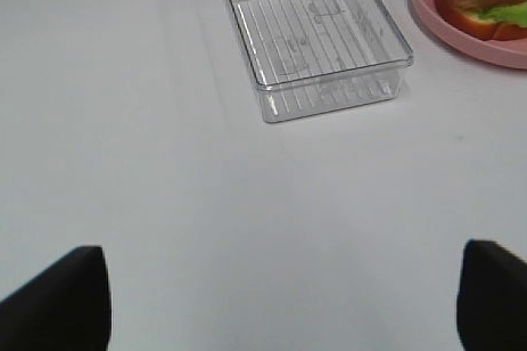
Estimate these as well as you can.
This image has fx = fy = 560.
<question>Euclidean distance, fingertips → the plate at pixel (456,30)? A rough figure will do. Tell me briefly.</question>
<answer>442 mm from the fingertips.</answer>
